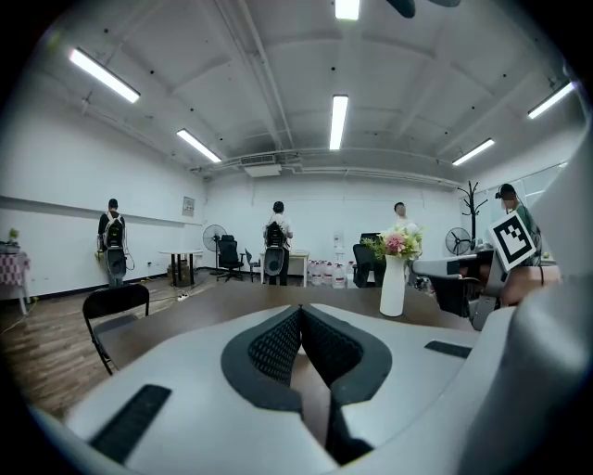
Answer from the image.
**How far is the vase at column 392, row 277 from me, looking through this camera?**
1.5 feet

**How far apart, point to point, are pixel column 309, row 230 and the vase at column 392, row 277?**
10.0 feet

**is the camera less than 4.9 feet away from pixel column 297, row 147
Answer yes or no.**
no

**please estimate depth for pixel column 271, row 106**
6.6 feet

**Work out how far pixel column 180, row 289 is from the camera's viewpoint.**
7.0 feet

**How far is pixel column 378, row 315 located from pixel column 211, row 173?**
16.3 feet

